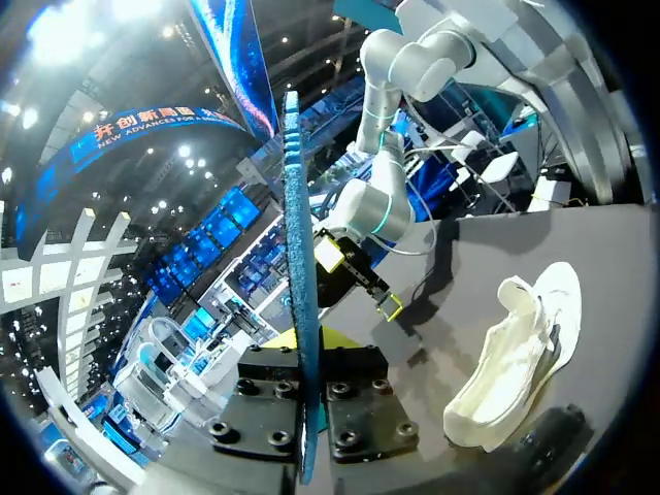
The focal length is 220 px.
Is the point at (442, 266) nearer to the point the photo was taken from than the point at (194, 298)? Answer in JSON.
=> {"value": true}
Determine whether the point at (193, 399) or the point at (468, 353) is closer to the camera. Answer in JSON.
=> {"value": "point at (468, 353)"}
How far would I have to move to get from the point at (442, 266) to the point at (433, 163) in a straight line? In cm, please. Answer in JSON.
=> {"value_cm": 231}
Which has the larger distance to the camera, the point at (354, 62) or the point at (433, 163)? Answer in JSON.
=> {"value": "point at (354, 62)"}
